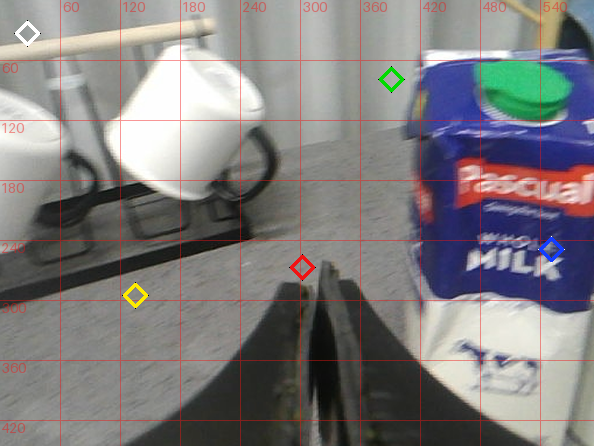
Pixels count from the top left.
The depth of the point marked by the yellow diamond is 45.4 cm.
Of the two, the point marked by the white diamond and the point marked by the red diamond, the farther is the point marked by the white diamond.
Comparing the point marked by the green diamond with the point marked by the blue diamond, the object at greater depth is the point marked by the green diamond.
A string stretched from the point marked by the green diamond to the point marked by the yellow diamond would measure 43.0 cm.
